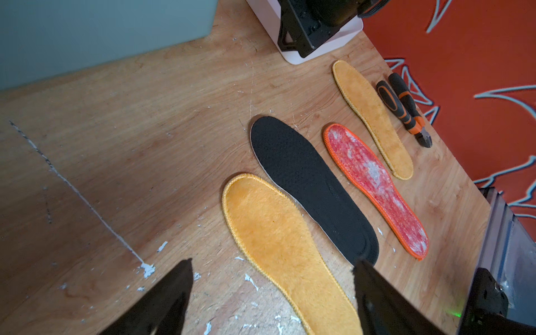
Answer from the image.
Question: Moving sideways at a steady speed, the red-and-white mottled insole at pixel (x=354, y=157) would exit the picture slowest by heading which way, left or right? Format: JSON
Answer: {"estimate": "left"}

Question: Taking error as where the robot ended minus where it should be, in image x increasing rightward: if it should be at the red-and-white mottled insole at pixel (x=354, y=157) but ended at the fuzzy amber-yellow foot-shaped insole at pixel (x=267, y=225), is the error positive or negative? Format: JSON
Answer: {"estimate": "negative"}

